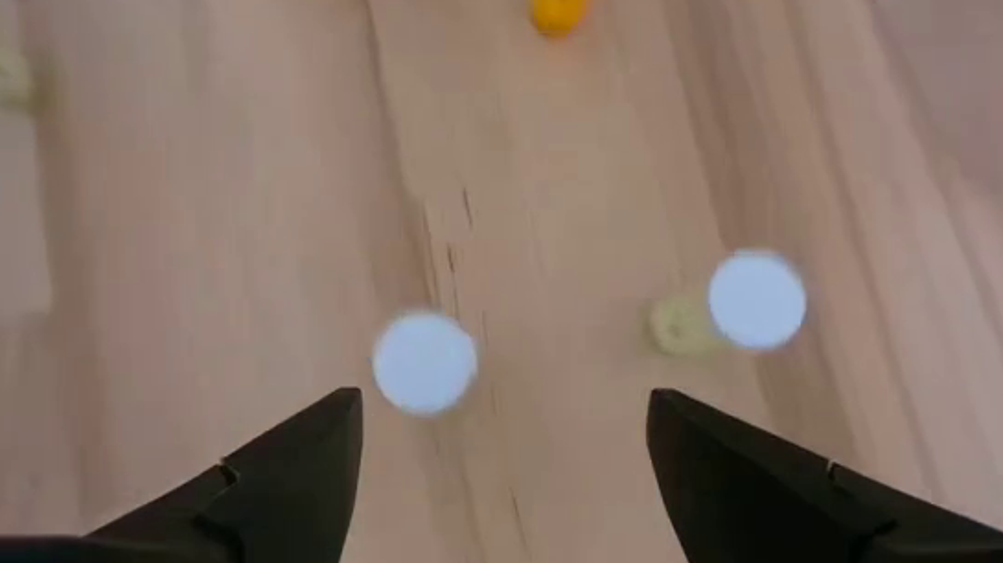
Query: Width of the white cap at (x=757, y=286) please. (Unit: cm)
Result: The white cap at (x=757, y=286): about 2.5 centimetres.
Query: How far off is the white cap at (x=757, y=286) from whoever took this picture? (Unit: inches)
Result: The camera is 6.1 inches from the white cap at (x=757, y=286).
